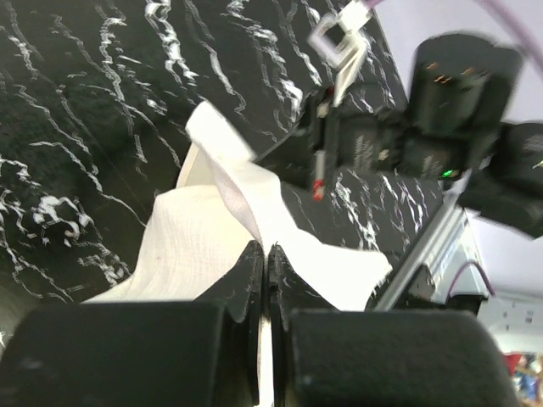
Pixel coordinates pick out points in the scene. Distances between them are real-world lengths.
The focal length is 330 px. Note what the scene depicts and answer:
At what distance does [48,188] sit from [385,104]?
1.687ft

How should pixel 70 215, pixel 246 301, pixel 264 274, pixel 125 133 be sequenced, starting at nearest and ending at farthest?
pixel 246 301 < pixel 264 274 < pixel 70 215 < pixel 125 133

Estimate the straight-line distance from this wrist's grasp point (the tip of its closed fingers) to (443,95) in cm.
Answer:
17.4

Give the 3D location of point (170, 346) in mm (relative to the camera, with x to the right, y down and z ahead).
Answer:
(-10, 13, 32)

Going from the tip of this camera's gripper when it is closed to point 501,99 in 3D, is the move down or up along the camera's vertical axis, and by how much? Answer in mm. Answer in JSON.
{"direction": "up", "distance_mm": 92}

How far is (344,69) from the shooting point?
0.278 meters

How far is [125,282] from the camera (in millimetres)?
314

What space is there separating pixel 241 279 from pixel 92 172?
26.0cm

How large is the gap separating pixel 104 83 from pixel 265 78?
0.193 m

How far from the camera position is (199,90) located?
1.196 feet

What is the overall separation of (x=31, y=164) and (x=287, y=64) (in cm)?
31.7

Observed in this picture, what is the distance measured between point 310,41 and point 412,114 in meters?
0.268

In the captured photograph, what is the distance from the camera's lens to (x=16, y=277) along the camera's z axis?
0.870 ft

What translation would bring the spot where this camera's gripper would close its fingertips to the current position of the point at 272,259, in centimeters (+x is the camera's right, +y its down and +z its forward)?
(0.2, -0.1, -3.1)

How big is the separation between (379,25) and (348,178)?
286 millimetres

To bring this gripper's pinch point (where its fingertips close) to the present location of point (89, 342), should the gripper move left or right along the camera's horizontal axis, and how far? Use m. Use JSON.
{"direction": "left", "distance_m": 0.016}

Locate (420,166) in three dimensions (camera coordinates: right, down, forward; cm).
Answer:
(12.7, -3.4, 28.3)

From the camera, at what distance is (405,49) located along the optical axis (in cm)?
60.9

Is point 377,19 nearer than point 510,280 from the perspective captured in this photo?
Yes

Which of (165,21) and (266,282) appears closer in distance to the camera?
(266,282)

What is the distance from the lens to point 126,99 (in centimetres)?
31.8

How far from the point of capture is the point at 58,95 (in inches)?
11.19

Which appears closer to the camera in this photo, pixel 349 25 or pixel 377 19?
pixel 349 25

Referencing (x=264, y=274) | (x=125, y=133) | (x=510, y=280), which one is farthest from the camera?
(x=510, y=280)

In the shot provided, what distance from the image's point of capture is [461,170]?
272mm

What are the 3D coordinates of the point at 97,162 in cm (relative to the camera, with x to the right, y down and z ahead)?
(-16.1, -4.1, 30.3)

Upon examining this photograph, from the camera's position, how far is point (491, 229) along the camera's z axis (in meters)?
0.741
